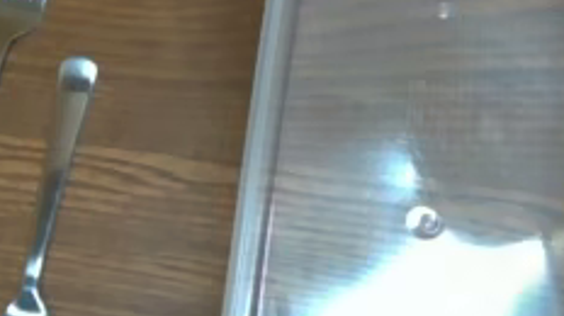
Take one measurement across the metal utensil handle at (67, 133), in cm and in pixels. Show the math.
True size ~ 10.6 cm
Endpoints: (45, 262), (80, 58)
Apparent size = sqrt((80 - 45)**2 + (262 - 58)**2) = 207 px
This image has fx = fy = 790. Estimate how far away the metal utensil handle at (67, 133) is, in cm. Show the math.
Depth = focal length * true size / apparent size = 790 * 10.6 / 207 = 40.5 cm
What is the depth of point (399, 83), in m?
0.418
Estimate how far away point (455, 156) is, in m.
0.407
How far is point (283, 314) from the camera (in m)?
0.375
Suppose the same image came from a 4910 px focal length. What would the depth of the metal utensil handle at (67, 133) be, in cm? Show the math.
Depth = focal length * true size / apparent size = 4910 * 10.6 / 207 = 251.4 cm
